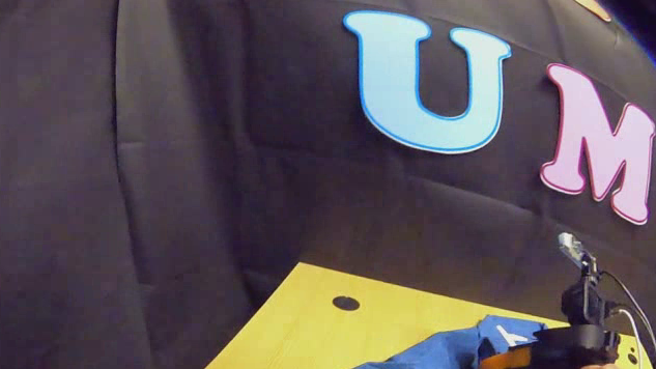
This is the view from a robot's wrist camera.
Along the camera's viewing axis, the point at 82,314 is 41cm out.
Along the camera's viewing axis, the point at 304,268 is 69cm out.
Along the camera's viewing axis, the point at 82,193 is 45cm out.
Along the camera's viewing axis, the point at 37,230 is 36cm out.
Along the camera's viewing axis, the point at 182,15 is 59cm out.
Along the camera's viewing axis, the point at 412,272 is 68cm out.
Relative to the camera, the point at 393,243 sits at a depth of 68cm.
